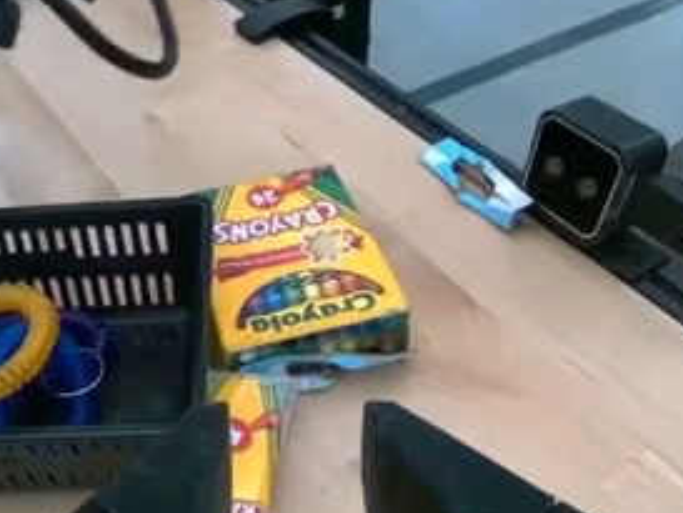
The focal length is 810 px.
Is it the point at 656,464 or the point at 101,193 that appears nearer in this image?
the point at 656,464

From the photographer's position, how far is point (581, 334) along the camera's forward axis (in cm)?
34.1

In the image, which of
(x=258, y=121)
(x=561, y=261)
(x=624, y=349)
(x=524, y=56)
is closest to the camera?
(x=624, y=349)

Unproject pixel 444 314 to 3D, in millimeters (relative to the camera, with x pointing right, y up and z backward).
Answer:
(41, -24, -348)

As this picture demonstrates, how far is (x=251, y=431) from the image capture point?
0.273m

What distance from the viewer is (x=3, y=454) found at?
24.5 centimetres

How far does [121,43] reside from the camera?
52.3 centimetres

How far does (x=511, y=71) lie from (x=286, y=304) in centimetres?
181.8

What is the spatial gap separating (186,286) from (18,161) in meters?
0.163

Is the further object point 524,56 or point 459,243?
point 524,56

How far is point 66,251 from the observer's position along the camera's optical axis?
322 millimetres

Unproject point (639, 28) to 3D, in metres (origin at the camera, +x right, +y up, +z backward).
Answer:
(0.723, 0.560, -2.154)

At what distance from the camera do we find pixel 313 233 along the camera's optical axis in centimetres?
34.4

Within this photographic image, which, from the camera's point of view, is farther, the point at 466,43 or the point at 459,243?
the point at 466,43

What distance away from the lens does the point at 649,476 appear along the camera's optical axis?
292 millimetres

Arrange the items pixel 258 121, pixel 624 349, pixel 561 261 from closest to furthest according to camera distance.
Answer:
pixel 624 349 → pixel 561 261 → pixel 258 121

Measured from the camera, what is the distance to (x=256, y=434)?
27.3 cm

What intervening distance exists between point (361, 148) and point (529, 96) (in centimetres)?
160.2

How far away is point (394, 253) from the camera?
0.374 meters

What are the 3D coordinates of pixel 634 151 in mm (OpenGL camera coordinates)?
(114, 41, -341)

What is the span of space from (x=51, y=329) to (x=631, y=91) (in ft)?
6.160

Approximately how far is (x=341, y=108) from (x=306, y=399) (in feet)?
0.660

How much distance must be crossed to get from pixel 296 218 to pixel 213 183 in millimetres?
79
